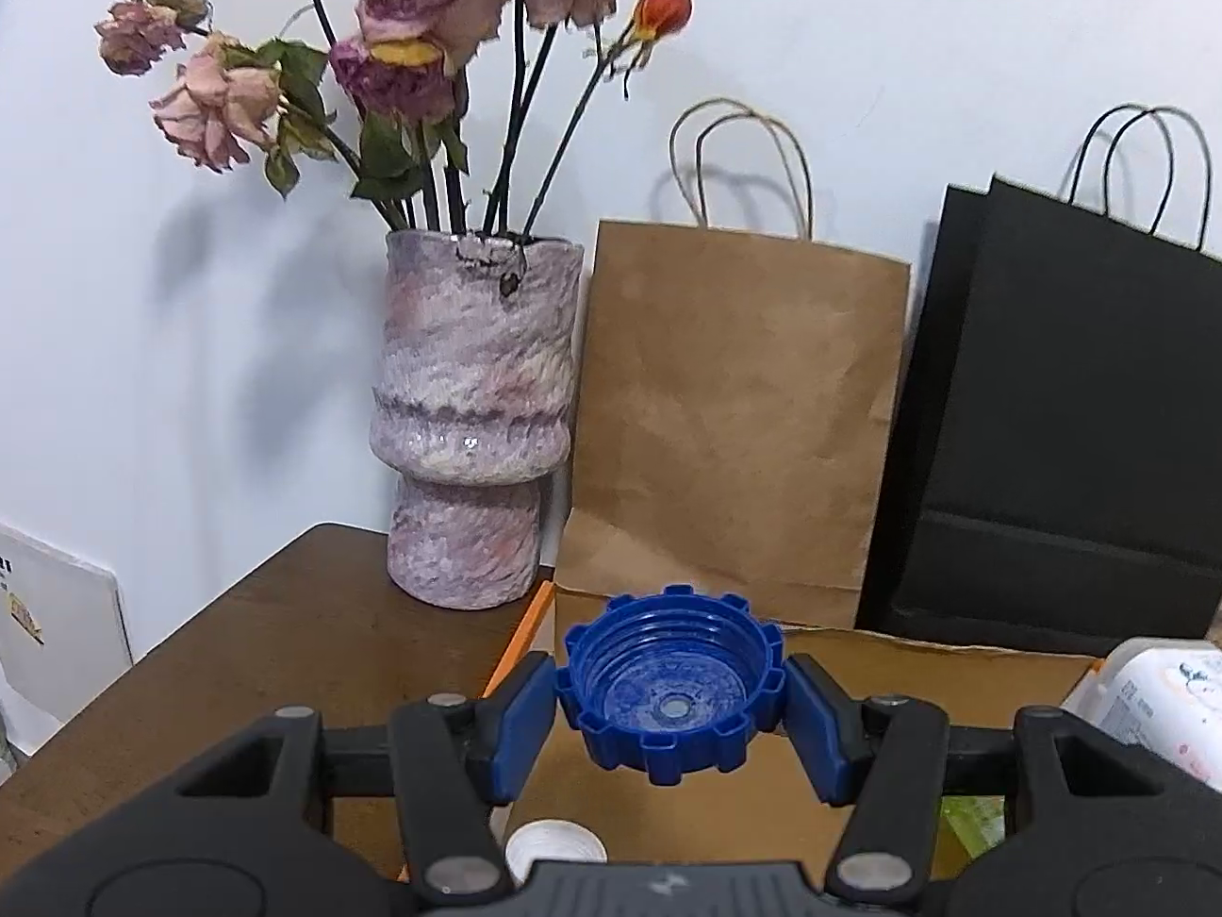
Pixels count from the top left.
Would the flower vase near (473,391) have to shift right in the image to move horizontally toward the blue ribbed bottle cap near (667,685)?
yes
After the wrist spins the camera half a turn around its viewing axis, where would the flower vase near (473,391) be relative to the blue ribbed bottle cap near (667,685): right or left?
right
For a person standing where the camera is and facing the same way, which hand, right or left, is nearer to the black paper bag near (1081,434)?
right
